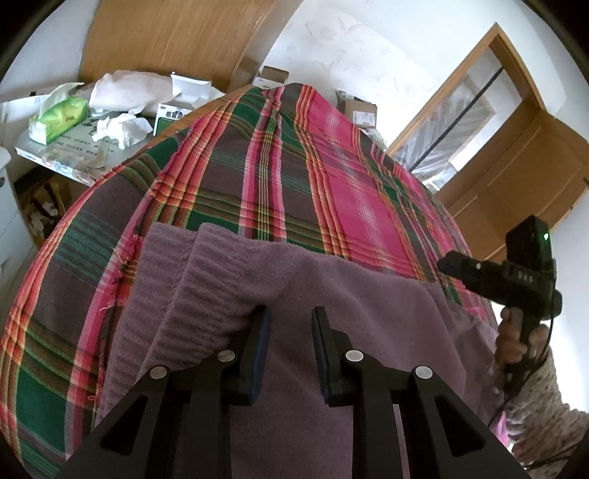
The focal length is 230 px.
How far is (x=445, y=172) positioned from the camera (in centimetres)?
163.9

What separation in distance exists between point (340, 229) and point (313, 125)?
0.265 m

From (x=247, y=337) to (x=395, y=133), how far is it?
1535mm

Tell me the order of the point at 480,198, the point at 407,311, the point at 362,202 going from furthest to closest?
1. the point at 480,198
2. the point at 362,202
3. the point at 407,311

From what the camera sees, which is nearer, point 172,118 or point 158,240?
point 158,240

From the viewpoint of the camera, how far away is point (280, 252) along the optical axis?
122 millimetres

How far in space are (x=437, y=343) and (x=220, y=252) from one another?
187 millimetres

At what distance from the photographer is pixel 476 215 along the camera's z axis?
127.5cm

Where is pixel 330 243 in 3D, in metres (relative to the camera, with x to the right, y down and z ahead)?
(0.033, -0.009, 0.203)

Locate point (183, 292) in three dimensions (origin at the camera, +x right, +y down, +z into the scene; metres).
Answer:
(-0.044, 0.016, 0.083)

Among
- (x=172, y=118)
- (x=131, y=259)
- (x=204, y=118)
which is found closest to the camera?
(x=131, y=259)

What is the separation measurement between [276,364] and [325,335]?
0.106ft

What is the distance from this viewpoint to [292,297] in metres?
0.119

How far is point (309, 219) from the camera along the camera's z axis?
0.208m

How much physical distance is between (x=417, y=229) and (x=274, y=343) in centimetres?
34.0

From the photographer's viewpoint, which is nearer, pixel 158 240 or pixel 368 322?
pixel 158 240

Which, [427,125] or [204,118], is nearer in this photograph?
[204,118]

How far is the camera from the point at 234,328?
0.094 m

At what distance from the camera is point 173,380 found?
63mm

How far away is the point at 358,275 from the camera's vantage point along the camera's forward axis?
0.519 feet

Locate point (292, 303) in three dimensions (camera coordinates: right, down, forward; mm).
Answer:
(0, 26, 119)

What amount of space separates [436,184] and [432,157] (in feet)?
1.007

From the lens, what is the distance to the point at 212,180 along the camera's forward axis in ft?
0.573
